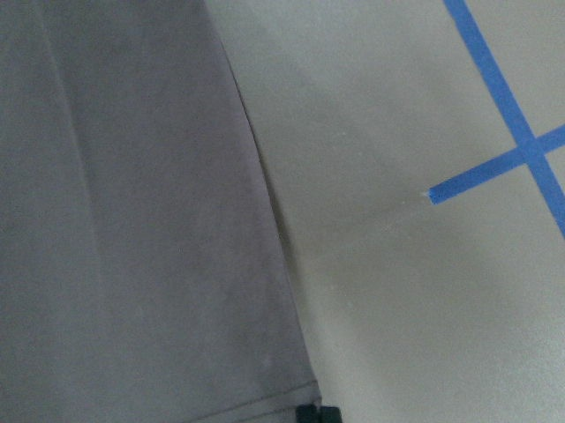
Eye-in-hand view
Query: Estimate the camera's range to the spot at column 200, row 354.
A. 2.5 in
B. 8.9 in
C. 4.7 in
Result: B.
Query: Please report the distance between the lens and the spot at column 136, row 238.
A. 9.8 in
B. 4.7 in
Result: A.
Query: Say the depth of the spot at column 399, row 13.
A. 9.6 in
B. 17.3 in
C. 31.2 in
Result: A.
